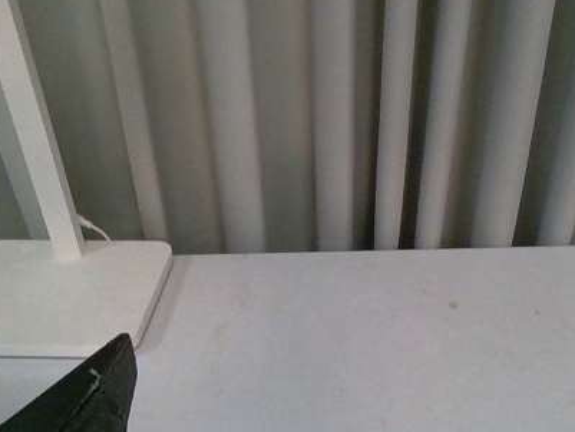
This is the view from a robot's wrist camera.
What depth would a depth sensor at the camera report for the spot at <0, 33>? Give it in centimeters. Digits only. 46
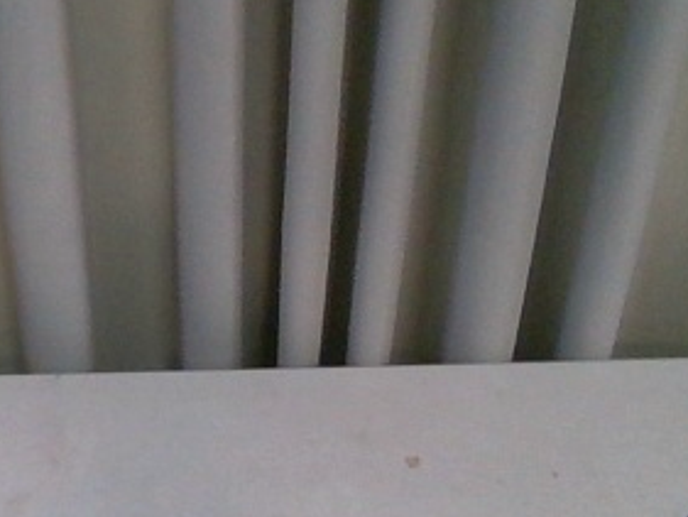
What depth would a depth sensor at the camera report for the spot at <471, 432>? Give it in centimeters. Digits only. 59
